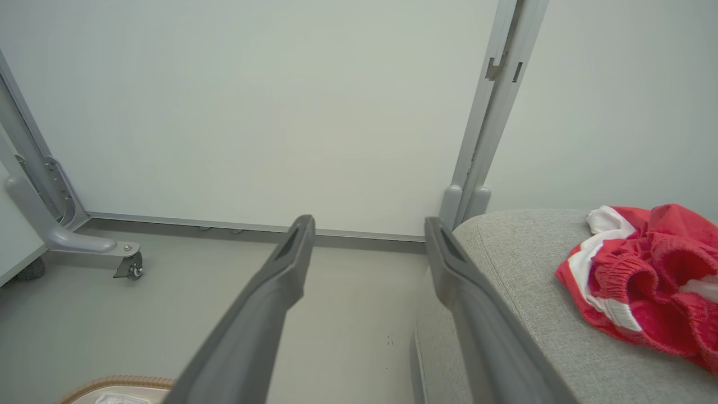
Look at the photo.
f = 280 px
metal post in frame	True.
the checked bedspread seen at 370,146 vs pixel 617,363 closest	Not in the image.
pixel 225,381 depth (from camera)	54 mm.
